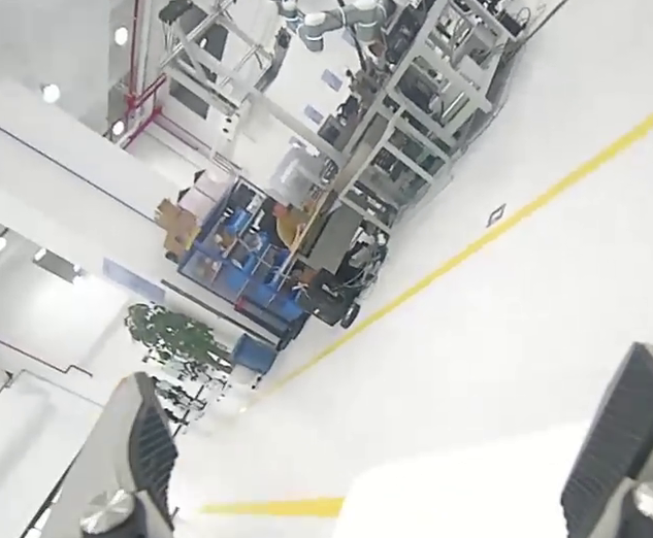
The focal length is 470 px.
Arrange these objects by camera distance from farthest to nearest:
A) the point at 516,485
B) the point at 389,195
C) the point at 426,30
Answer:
the point at 389,195 > the point at 426,30 > the point at 516,485

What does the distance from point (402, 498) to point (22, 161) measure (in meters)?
5.95

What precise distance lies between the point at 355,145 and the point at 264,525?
3.17 meters

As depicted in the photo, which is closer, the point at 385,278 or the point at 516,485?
the point at 516,485

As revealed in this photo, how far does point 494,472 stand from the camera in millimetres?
444

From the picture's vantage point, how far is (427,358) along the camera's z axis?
7.624ft

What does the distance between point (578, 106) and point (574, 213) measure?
893 millimetres

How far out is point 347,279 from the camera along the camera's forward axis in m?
4.33

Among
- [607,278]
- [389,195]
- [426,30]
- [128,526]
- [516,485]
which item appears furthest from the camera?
[389,195]

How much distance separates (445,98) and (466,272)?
1988mm

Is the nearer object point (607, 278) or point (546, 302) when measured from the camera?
point (607, 278)

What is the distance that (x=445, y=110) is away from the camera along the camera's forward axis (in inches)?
156.07

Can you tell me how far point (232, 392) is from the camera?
639.0cm

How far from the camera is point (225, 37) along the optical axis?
487.6 cm

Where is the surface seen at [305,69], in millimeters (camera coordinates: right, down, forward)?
(-153, -1858, 4842)

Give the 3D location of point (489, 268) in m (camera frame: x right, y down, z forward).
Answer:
(0.847, 0.013, 2.311)

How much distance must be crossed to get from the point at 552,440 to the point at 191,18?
468.3 centimetres

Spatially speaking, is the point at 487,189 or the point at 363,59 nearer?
the point at 487,189

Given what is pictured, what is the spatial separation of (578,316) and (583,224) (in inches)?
19.14

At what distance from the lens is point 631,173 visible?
5.638ft

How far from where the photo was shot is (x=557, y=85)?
2898 mm

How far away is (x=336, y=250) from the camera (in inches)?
172.81

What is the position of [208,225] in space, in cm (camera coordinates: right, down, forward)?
(-127.1, -42.3, 544.4)
